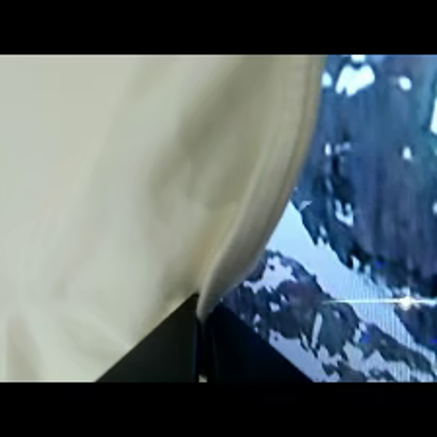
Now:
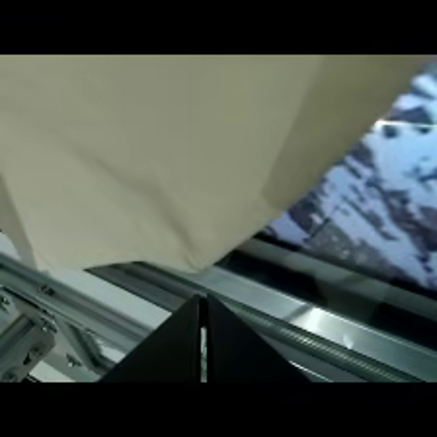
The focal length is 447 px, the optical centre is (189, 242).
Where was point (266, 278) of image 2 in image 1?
out of view
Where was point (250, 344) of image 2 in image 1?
on the gripper
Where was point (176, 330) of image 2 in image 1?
on the gripper
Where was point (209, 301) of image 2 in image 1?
on the gripper
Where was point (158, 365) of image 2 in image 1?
on the gripper
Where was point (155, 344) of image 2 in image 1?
on the gripper
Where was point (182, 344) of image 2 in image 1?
on the gripper
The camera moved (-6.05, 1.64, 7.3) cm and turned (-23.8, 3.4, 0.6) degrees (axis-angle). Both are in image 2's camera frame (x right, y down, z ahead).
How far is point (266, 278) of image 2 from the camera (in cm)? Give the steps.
Same point in image 1: out of view, so can't triangulate
Depth by eye: about 24.2 cm
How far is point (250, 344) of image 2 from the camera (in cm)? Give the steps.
Same point in image 1: it moves with the camera, so can't triangulate
Depth by eye: about 11.9 cm
